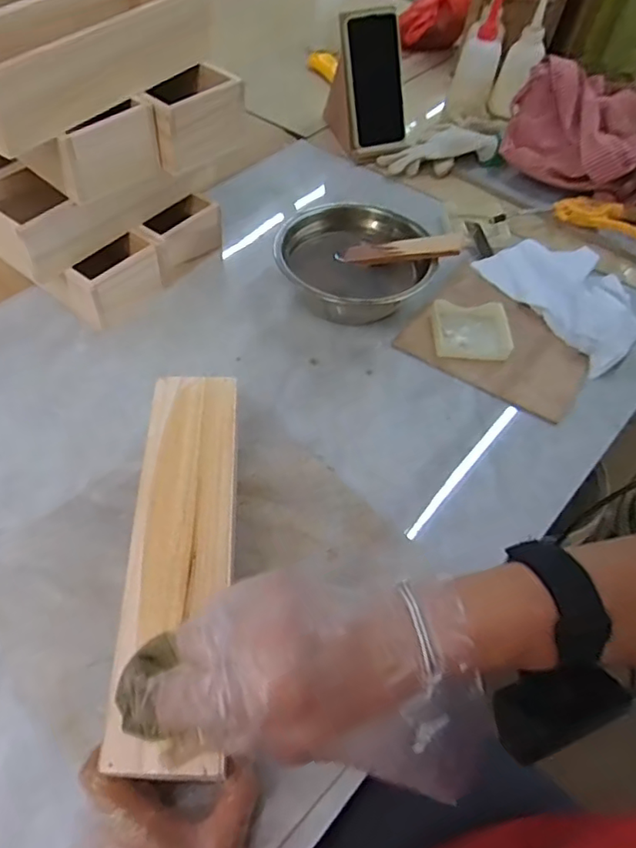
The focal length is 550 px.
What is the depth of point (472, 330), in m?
0.579
